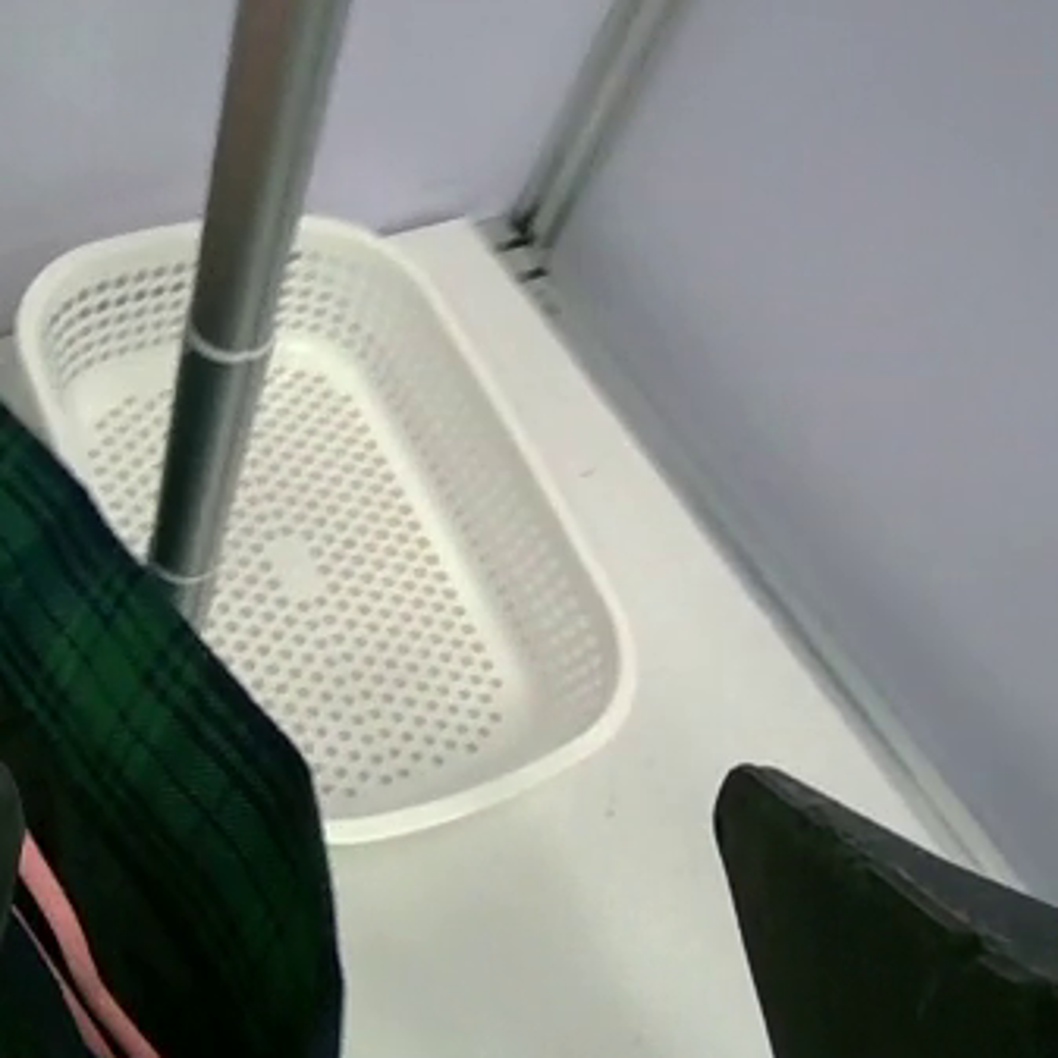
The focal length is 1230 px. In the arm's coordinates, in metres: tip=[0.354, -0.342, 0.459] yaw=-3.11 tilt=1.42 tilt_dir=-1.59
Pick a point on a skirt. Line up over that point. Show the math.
Skirt: at (92, 739)
Where the gripper would land: (221, 1018)
Gap right in the image ≈ -0.032 m
Gap up in the image ≈ 0.056 m
Image right, in the arm's axes = (cos(yaw), sin(yaw)) = (cos(-3.11), sin(-3.11)) = (-1.000, -0.032)
Image up, in the arm's axes = (-sin(yaw), cos(yaw)) = (0.032, -1.000)
Move = gap right × image right + gap up × image up = -0.032 × (-1.000, -0.032) + 0.056 × (0.032, -1.000) = (0.034, -0.055) m
Goal = tip + move = (0.354, -0.342) + (0.034, -0.055) = (0.388, -0.397) m
Distance to move = √(0.034² + (-0.055)²) = 0.065 m
Already lined up (within 0.02 m)? 0.065 ≥ 0.02, so no
